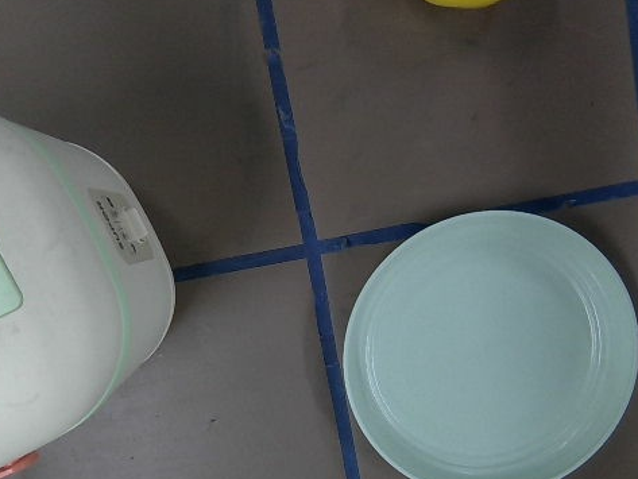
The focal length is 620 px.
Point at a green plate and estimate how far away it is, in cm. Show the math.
Position in the image: (493, 335)
Opposite edges: (344, 354), (637, 354)
Apparent span = 637 - 344 = 293 px
Actual span: about 20.5 cm
Distance from the camera = focal length * actual span / apparent span = 620 * 20.5 / 293 = 43.4 cm
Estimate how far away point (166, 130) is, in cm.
42.7
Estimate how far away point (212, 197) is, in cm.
43.4
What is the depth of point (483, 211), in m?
0.41
